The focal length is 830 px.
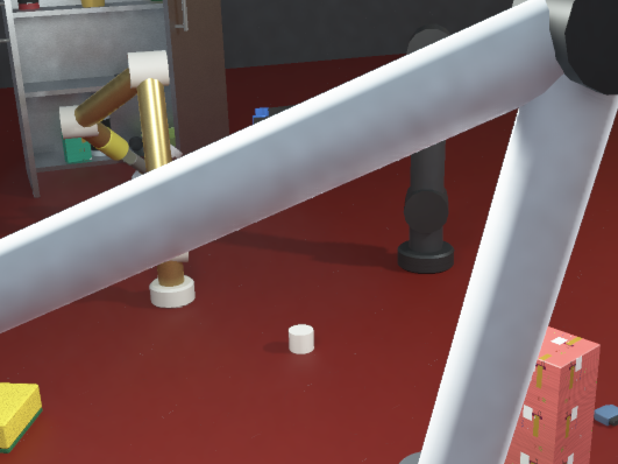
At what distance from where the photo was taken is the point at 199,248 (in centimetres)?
166.9

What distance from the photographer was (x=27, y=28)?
7.803 feet

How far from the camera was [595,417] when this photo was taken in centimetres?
102.8

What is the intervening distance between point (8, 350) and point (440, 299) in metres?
0.70

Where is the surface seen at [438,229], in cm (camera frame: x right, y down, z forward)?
(22.8, -0.5, 147.5)

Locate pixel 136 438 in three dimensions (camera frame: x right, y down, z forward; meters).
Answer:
(-0.213, 0.255, 1.018)

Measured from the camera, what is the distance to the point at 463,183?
2.05 metres

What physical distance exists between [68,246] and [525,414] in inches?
20.34

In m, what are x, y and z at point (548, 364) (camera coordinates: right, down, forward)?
(0.215, 0.119, 0.751)

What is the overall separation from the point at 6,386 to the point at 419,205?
2.462ft

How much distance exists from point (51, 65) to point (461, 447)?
2.22 meters

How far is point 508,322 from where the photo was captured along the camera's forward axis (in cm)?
43.7

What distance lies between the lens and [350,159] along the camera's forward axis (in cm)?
41.1

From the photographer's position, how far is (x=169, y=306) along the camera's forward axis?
1.39 meters

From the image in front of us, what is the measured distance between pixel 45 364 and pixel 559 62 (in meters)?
1.00

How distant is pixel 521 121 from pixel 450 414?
0.536 ft

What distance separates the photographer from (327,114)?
1.341 ft

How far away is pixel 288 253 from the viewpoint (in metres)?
1.63
